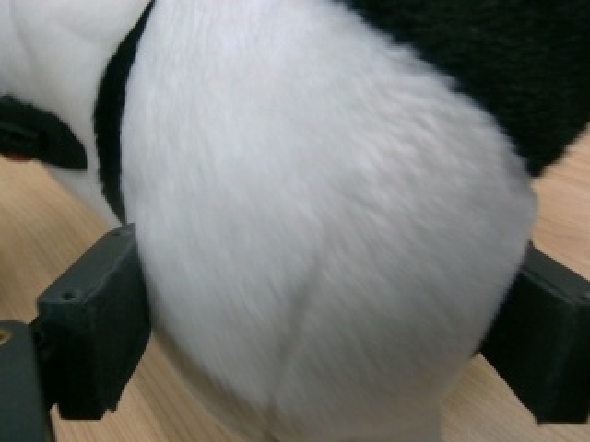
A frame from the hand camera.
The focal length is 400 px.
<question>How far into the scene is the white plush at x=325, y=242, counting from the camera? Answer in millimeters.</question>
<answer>Roughly 80 millimeters.</answer>
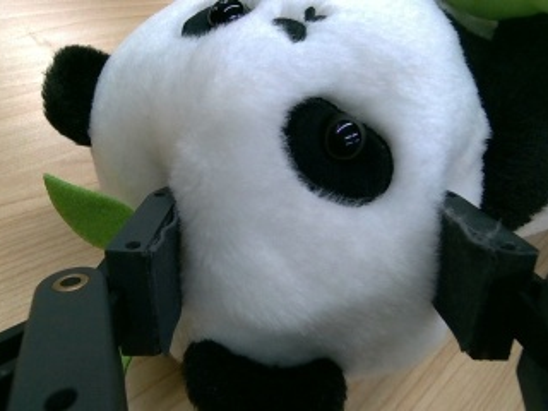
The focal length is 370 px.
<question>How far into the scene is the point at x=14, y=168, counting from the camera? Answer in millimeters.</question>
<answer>Roughly 160 millimeters.</answer>
